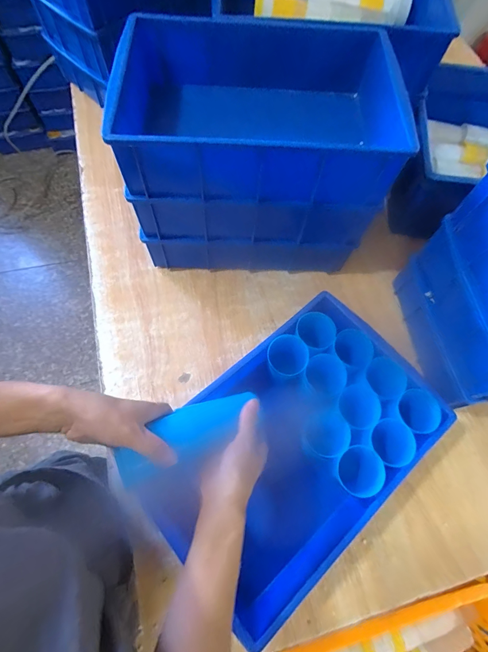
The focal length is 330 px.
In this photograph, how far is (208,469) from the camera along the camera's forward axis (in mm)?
382

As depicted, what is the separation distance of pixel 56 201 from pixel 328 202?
1657 mm

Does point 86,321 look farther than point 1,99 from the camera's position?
No

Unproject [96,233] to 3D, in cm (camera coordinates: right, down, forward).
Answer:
(-31.1, -19.6, 69.6)

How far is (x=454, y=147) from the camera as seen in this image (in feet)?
2.62

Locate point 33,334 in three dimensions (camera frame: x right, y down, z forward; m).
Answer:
(-0.909, 0.036, 1.436)

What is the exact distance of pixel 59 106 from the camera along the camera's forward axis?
1.61 m

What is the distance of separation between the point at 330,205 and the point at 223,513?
0.45m

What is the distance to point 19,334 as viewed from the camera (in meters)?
1.45

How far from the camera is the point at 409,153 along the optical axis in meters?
0.43

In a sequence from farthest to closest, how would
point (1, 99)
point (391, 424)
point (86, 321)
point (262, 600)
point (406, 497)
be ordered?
point (1, 99)
point (86, 321)
point (406, 497)
point (391, 424)
point (262, 600)

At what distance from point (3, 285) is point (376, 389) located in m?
1.68

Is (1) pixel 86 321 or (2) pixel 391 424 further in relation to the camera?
(1) pixel 86 321

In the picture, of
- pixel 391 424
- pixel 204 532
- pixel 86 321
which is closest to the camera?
pixel 204 532

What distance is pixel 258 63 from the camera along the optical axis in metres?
0.59

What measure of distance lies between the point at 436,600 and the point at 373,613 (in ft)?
0.32

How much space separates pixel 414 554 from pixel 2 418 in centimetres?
59.5

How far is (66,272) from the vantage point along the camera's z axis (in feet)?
5.03

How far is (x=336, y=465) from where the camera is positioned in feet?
1.52

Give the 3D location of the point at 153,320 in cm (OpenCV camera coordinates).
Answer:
(-17.2, -1.0, 62.7)

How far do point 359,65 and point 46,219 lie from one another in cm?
161.2

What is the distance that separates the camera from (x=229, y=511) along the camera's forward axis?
36.5 centimetres

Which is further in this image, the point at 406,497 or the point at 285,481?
the point at 406,497
